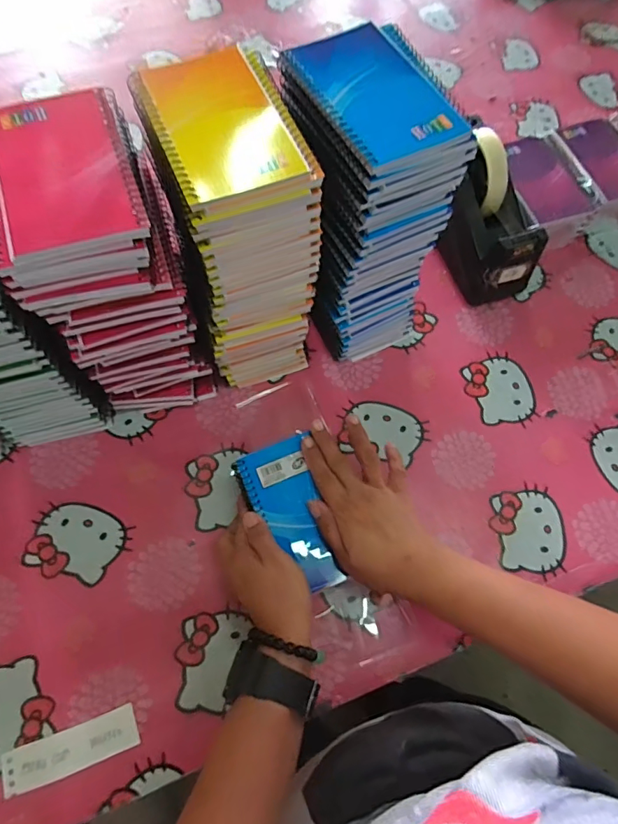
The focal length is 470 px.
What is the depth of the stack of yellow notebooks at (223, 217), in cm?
42.9
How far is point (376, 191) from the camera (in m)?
0.397
